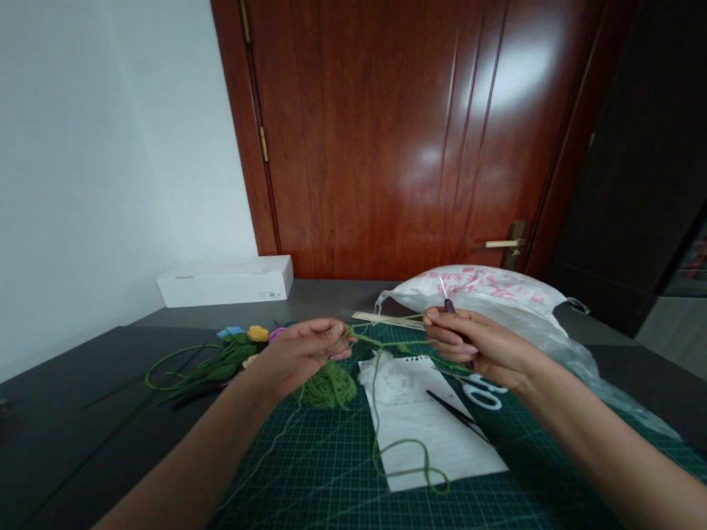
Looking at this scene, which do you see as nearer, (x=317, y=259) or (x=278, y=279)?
(x=278, y=279)

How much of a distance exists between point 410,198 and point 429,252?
26.6cm

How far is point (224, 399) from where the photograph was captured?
0.23m

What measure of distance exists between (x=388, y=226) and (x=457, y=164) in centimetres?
33.9

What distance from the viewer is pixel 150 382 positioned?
416mm

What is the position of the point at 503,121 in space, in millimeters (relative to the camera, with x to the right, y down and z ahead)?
(447, -566, 672)

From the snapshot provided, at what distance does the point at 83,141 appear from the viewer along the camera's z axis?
740 millimetres

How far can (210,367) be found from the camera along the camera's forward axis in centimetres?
44.2

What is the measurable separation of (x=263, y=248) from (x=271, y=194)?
0.27 m

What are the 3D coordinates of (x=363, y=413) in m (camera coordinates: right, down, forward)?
(0.015, 0.288, 0.349)

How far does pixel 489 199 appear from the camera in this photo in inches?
30.43

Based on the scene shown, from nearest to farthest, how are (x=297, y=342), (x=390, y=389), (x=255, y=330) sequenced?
(x=297, y=342) → (x=390, y=389) → (x=255, y=330)

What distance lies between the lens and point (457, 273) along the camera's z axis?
53.9 centimetres

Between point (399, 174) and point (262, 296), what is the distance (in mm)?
687

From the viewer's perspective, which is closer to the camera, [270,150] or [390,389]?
[390,389]

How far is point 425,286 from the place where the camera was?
1.736 feet

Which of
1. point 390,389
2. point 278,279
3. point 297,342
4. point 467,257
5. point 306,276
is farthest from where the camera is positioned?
point 306,276

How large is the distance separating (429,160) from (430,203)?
0.18 m

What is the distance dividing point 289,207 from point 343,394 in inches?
30.23

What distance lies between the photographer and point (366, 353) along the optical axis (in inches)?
19.07

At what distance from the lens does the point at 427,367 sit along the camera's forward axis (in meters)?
0.43

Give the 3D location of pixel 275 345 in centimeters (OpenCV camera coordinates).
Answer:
(-8.4, 11.4, 25.4)

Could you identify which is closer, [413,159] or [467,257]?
[413,159]
